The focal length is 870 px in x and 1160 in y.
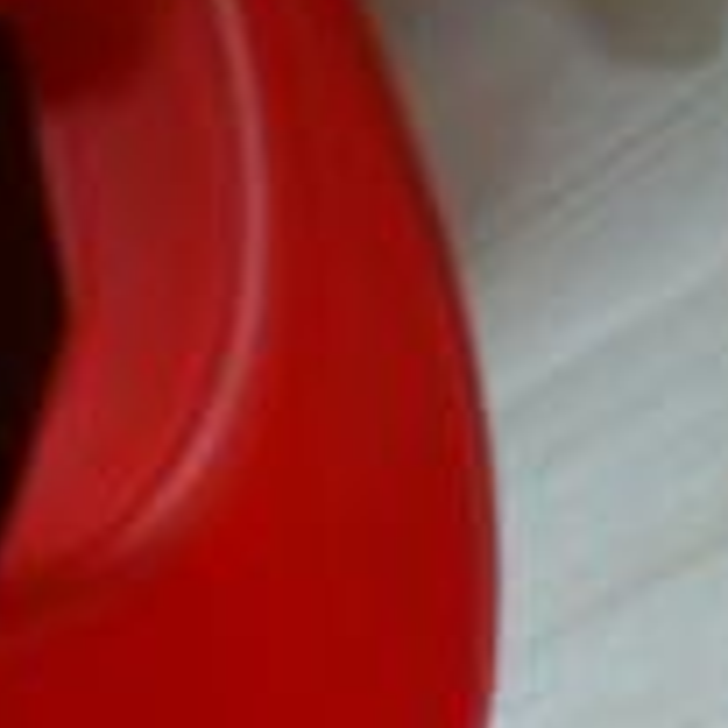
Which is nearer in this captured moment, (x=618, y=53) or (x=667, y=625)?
(x=618, y=53)

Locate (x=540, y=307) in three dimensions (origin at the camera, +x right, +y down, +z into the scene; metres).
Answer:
(0.022, -0.005, 0.107)

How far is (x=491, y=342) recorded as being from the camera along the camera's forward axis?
0.357ft

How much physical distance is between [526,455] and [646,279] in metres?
0.024

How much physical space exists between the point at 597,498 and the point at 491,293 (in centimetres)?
3.2

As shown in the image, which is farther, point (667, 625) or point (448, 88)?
point (667, 625)

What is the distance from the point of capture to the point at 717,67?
0.308ft

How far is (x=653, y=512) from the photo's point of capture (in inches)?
4.90

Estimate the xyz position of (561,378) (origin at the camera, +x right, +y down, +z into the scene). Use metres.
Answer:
(0.026, 0.001, 0.112)

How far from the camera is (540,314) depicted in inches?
4.23

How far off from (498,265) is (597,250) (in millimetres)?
12

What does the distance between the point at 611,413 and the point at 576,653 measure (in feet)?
0.118

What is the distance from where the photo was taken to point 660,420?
11.7cm

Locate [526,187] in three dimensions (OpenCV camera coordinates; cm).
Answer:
(1.9, -1.5, 9.9)

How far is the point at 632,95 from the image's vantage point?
95 millimetres

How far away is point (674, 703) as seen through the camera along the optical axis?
0.473ft

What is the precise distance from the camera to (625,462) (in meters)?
0.120

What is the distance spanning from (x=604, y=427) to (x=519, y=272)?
2.4 centimetres

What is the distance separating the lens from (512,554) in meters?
0.126

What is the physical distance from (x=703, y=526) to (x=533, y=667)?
0.102ft
